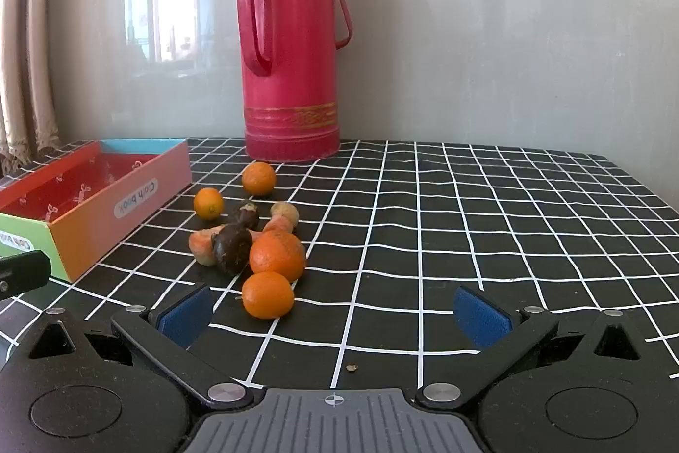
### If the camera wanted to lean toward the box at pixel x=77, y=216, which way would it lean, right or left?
left

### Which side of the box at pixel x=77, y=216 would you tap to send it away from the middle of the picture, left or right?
right

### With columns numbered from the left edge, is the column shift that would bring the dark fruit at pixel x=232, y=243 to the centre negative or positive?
positive

